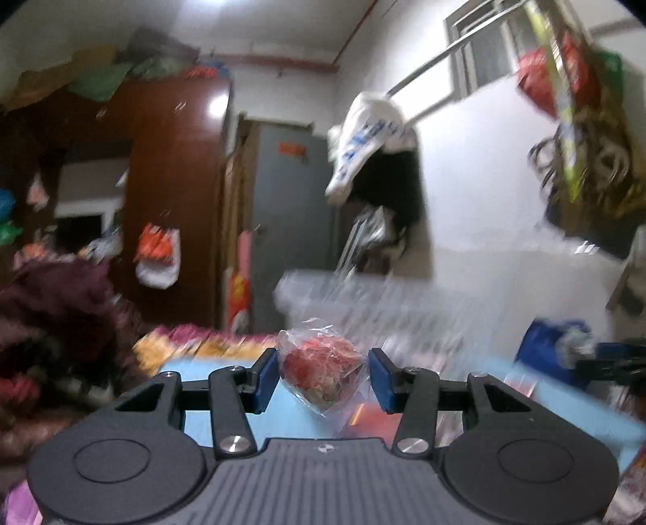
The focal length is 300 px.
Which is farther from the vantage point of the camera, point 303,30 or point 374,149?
point 303,30

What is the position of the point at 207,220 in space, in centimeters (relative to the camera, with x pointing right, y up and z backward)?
(-91.3, 52.6, -220.9)

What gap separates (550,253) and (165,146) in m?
2.571

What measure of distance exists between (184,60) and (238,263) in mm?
2083

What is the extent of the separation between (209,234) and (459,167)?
184.7 cm

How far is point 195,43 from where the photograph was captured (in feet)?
7.102

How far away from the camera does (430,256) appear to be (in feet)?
4.471

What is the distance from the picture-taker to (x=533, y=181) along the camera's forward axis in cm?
76.8

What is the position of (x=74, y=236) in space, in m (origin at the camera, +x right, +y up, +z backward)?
(-2.314, 0.473, -2.064)

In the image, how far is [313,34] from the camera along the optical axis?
2.221m

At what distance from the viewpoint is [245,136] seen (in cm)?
264.7

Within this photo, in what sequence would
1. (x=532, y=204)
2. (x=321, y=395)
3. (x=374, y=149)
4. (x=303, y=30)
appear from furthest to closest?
(x=303, y=30) > (x=374, y=149) > (x=532, y=204) > (x=321, y=395)

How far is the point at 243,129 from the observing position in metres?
2.631

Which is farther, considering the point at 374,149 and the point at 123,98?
the point at 123,98

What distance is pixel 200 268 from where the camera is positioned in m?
2.240

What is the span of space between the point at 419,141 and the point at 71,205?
3.175 metres

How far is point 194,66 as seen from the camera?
1978mm

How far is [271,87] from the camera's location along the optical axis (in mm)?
2640

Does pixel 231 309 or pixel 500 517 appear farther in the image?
pixel 231 309

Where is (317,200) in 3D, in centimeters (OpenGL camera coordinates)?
(-5.6, 82.0, -275.9)

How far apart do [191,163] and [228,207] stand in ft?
1.863

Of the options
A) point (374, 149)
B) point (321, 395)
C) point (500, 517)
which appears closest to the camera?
point (500, 517)

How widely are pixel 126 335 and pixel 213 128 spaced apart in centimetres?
195.6
